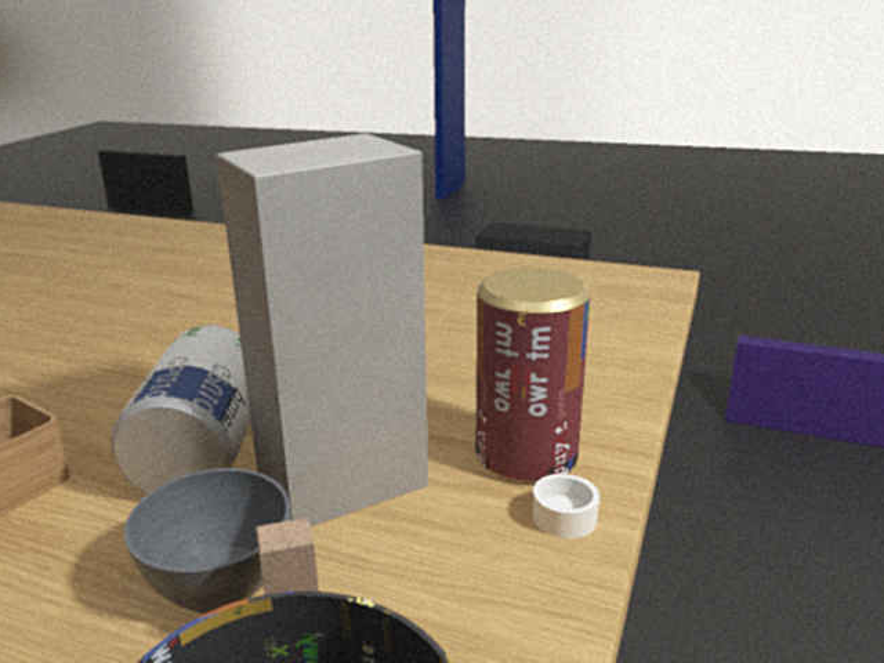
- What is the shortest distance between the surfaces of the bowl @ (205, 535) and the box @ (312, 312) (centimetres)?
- 1.0 cm
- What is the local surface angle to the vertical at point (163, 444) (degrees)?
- 0 deg
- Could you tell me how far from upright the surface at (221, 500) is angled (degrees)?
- 19 deg
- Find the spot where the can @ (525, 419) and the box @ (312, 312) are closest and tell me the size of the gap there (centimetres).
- 3.8 cm
